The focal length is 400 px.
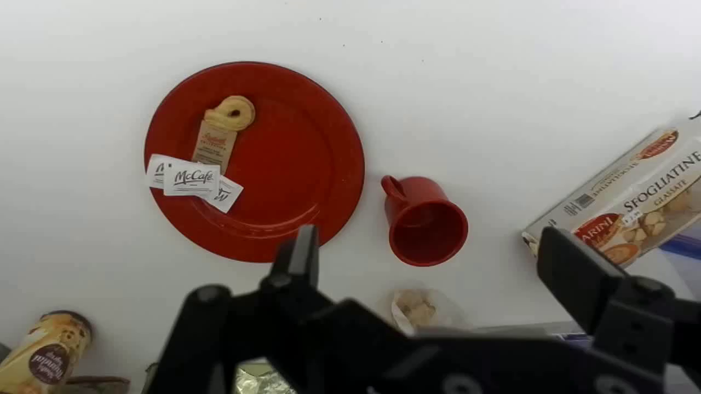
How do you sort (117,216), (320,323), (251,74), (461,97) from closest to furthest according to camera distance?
(320,323), (251,74), (461,97), (117,216)

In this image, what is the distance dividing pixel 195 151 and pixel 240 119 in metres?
0.073

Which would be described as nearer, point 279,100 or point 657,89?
point 279,100

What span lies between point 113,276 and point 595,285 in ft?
1.946

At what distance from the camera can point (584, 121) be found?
19.63 inches

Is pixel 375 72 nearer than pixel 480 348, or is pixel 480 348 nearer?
pixel 480 348

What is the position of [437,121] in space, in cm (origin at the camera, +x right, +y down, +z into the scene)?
(10.4, -9.3, 48.7)

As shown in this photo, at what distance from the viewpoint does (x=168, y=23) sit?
1.378 ft

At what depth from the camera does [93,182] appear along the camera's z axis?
0.492 m

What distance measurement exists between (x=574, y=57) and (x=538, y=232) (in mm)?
223

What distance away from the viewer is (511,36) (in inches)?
17.66

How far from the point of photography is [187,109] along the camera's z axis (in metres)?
0.443

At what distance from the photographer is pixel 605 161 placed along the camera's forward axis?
0.524 meters

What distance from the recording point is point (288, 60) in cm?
44.4

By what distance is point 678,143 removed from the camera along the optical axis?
0.474 metres

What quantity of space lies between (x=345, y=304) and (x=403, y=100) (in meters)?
0.406

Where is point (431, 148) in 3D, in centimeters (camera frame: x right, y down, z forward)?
(10.0, -6.3, 50.2)

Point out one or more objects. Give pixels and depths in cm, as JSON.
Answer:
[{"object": "red mug", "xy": [426, 222], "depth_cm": 54.6}, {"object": "red plate", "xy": [287, 164], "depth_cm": 49.6}, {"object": "tabletop", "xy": [471, 88], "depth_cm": 47.1}]
